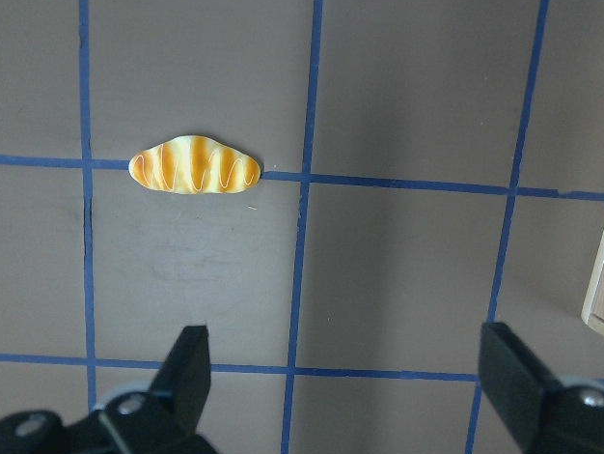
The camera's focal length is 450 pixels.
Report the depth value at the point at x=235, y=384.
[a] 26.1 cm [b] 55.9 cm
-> [b]
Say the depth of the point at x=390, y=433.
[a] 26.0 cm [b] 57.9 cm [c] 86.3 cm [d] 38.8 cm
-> [b]
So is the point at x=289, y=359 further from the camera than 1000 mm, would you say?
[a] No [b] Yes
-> [a]
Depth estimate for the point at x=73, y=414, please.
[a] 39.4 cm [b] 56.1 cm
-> [b]
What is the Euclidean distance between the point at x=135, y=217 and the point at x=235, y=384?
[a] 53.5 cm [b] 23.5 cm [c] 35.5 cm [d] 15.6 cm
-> [b]
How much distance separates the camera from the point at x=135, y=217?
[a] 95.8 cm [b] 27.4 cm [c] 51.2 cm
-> [c]
